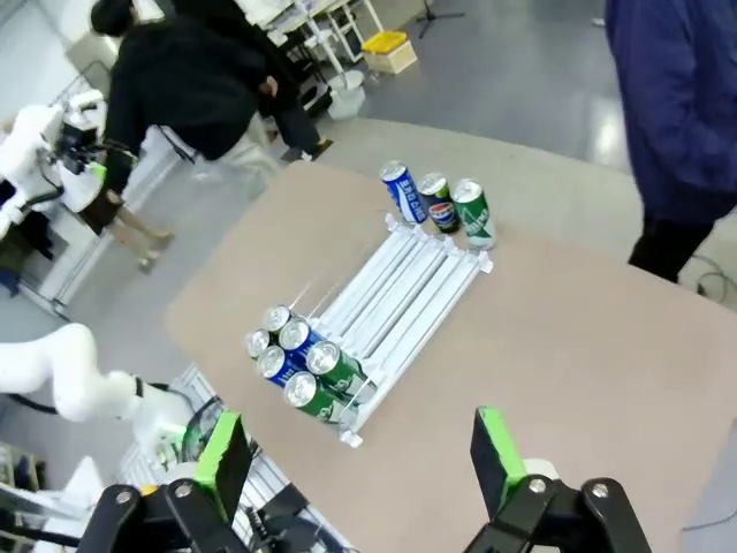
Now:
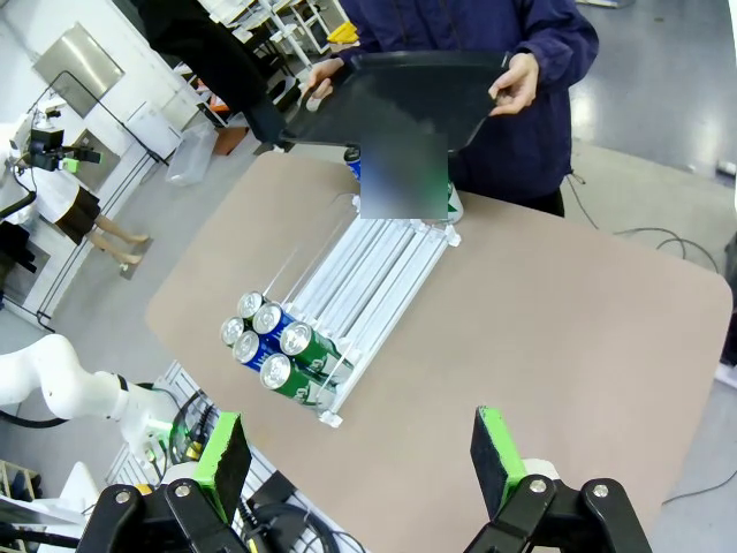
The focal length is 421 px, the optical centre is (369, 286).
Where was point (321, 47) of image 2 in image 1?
[355, 56]
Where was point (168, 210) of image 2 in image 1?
[192, 208]
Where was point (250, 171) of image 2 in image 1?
[279, 180]
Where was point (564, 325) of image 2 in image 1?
[592, 361]
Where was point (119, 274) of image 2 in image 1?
[137, 269]
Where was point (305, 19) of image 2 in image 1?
[340, 25]
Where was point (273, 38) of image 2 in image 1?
[307, 43]
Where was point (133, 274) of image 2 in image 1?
[151, 270]
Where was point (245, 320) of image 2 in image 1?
[271, 334]
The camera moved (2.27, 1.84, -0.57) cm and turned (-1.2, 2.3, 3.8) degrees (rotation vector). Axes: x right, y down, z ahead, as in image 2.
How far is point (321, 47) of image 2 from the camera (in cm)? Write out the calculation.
Same point in image 1: (355, 56)
Lens distortion: too large to triangulate
Depth ~ 324.2 cm
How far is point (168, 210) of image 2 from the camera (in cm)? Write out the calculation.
Same point in image 1: (192, 208)
Lens distortion: too large to triangulate
Depth ~ 315.5 cm
